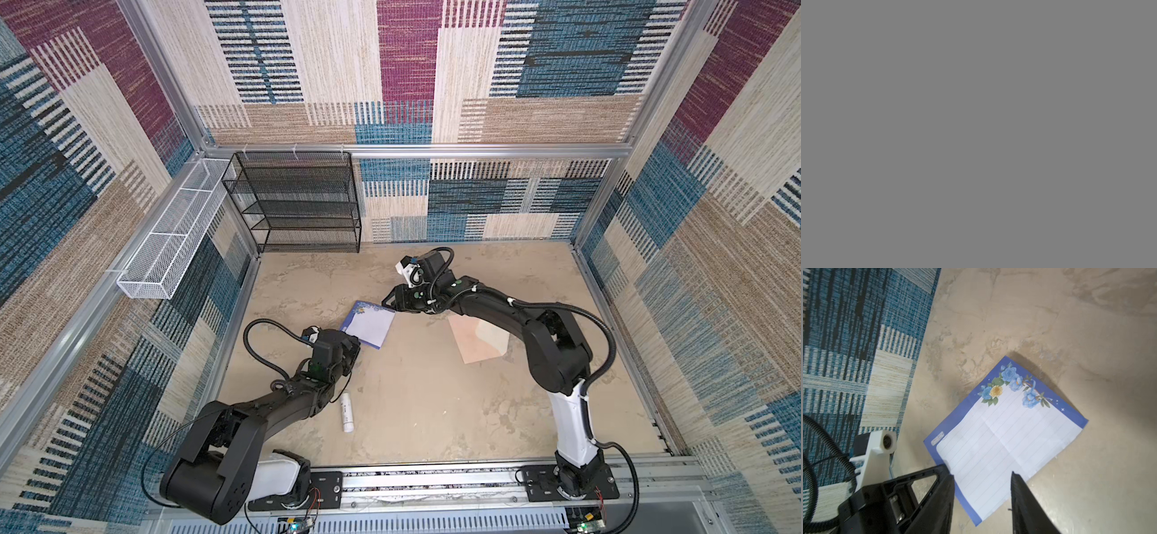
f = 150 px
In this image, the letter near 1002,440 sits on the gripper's right.
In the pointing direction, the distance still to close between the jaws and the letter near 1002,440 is 3.7 inches.
